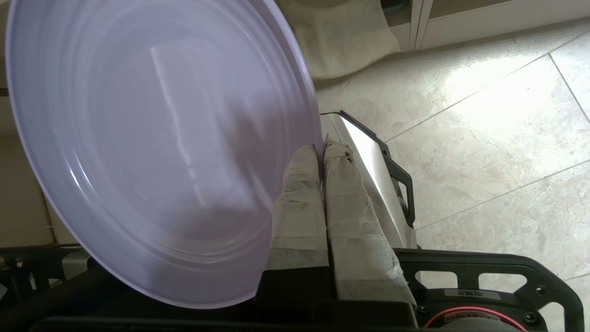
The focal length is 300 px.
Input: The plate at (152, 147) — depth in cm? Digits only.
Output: 19.3
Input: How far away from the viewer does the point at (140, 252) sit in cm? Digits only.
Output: 19.1
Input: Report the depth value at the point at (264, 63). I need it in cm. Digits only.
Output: 14.7
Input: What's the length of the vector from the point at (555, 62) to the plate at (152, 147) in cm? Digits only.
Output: 108.6
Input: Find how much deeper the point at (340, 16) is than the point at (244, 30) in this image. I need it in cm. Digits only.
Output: 41.8
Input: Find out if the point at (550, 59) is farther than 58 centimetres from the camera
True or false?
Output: True.
